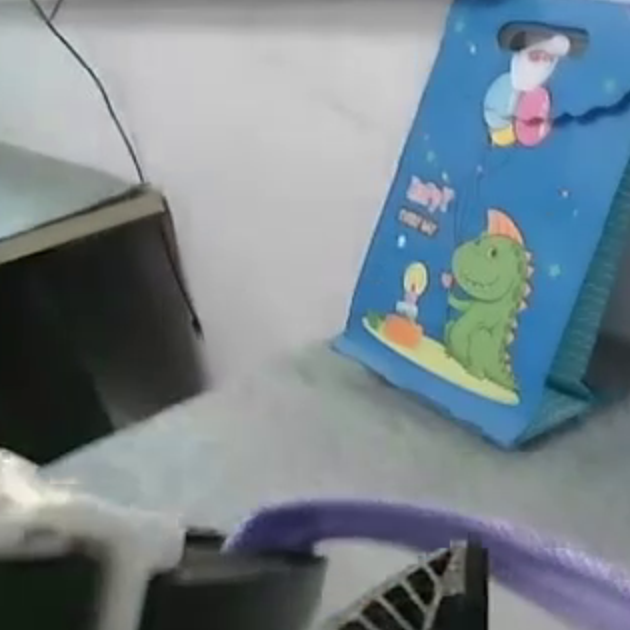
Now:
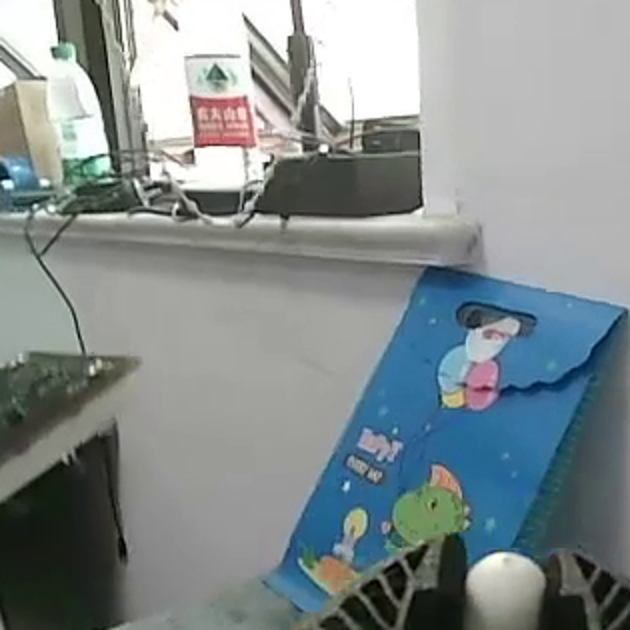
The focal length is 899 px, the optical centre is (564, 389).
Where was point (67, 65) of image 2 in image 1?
out of view
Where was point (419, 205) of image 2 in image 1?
out of view
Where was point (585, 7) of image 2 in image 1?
out of view
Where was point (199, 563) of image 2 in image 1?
[269, 330]
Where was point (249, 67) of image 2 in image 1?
out of view
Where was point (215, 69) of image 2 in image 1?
out of view
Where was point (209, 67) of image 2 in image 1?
out of view
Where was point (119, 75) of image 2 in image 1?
out of view
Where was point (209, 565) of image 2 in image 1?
[279, 331]
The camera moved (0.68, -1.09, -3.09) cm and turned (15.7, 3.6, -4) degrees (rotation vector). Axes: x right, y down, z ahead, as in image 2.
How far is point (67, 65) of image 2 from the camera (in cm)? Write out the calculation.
In image 1: out of view, so can't triangulate
Estimated depth: about 133.5 cm
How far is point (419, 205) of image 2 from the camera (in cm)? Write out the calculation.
In image 1: out of view, so can't triangulate
Estimated depth: about 73.4 cm
